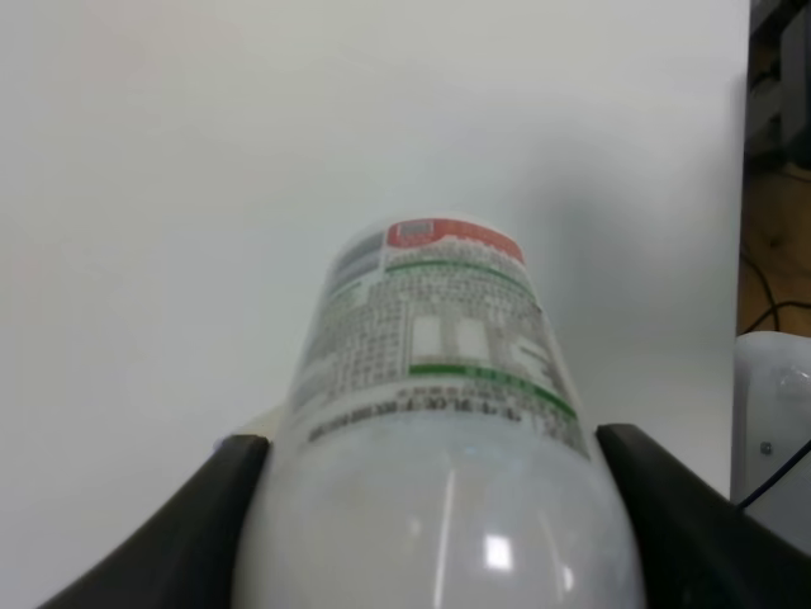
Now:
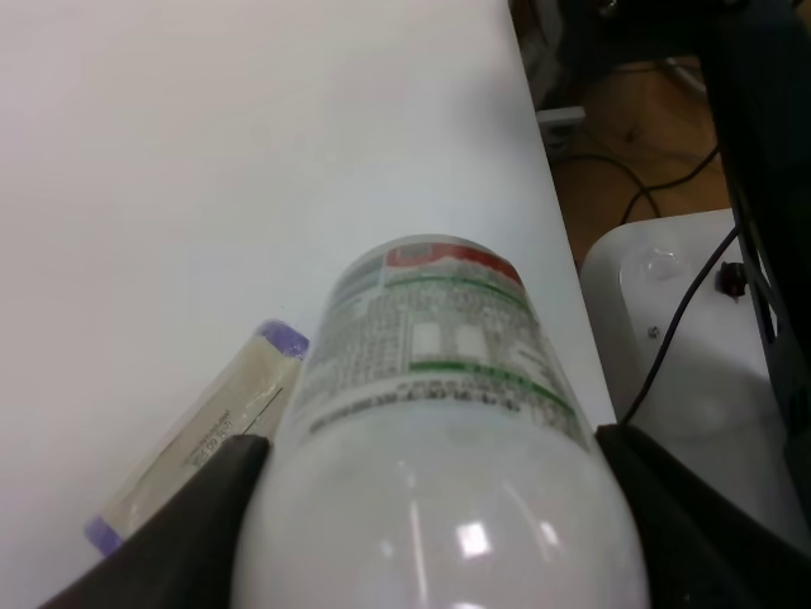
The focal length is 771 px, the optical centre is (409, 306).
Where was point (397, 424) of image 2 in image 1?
moved
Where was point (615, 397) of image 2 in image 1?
hidden
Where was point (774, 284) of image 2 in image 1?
out of view
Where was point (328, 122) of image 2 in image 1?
[539, 145]
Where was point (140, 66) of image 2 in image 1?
[382, 39]
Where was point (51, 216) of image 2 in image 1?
[263, 152]
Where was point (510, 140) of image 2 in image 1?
[708, 218]
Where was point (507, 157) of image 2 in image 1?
[700, 234]
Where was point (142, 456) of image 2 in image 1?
[278, 400]
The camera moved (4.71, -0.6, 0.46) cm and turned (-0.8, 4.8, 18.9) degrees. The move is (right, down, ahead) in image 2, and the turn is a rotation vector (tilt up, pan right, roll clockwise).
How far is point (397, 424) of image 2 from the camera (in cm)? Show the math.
In image 1: it moved, so can't triangulate
Estimated depth ~ 8.6 cm
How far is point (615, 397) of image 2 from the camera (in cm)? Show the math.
In image 1: hidden, so can't triangulate
Estimated depth ~ 59.2 cm
